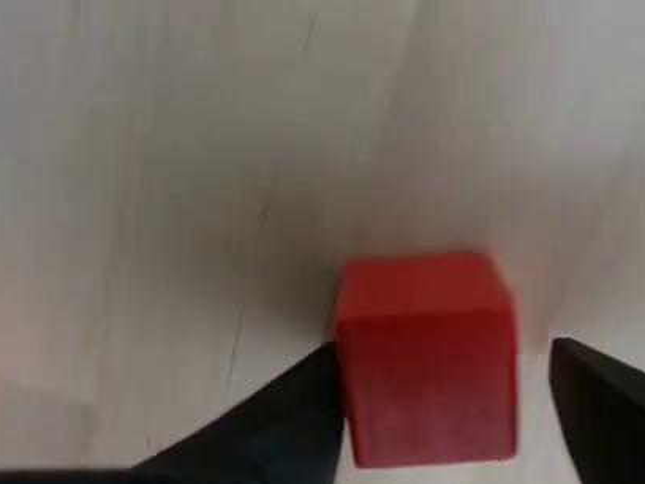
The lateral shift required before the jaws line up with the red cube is 6 mm to the left.
